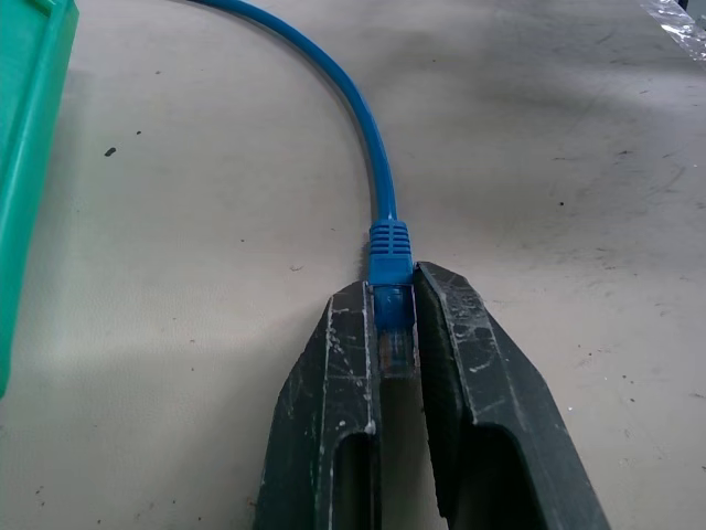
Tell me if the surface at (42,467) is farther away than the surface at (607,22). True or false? False.
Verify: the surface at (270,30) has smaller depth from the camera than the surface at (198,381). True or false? False.
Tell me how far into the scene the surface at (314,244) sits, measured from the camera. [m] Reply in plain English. Approximately 0.114 m.
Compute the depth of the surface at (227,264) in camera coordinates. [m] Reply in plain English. About 0.110 m from the camera.
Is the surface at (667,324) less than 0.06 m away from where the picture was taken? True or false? False.
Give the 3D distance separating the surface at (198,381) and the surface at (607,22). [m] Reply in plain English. Looks like 0.223 m.
